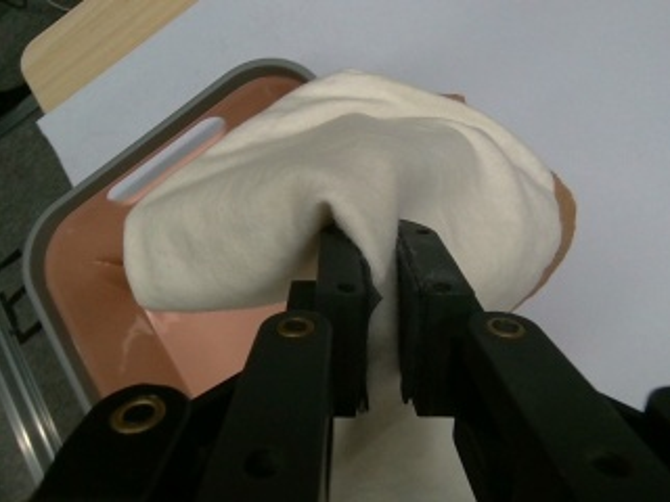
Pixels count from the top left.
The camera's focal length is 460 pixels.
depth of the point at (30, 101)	1.196 m.
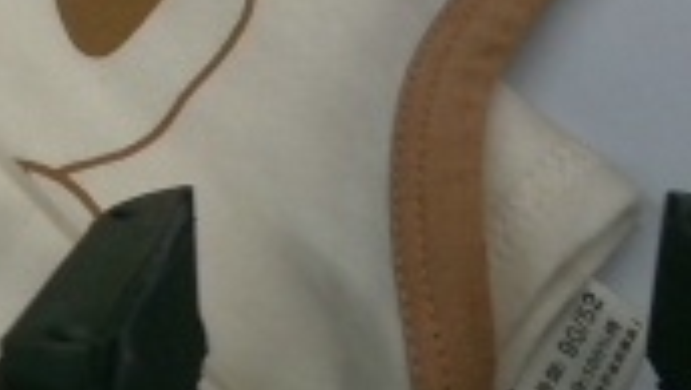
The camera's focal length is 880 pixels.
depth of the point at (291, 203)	0.133 m.
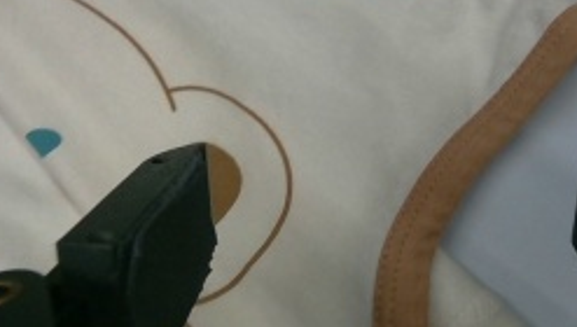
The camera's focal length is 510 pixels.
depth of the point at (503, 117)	0.134 m.
